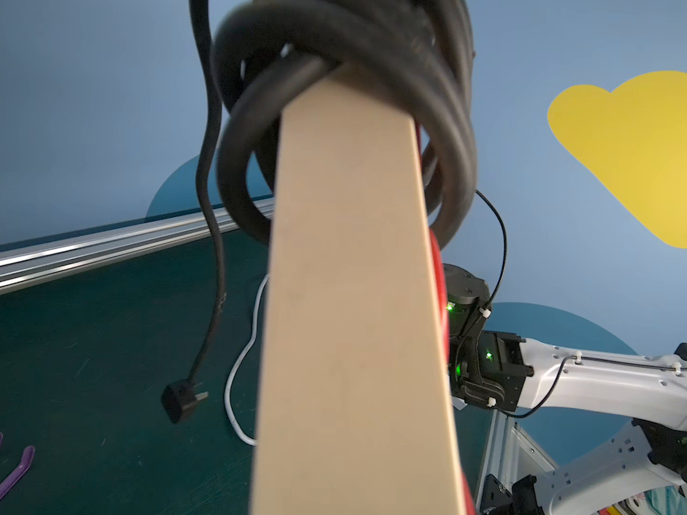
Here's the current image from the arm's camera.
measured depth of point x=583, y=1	0.50 m
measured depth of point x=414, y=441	0.04 m
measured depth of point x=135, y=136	0.44 m
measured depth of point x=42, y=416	0.36 m
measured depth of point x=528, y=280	0.65 m
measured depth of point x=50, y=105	0.36 m
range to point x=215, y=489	0.39 m
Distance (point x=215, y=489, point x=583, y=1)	0.86 m
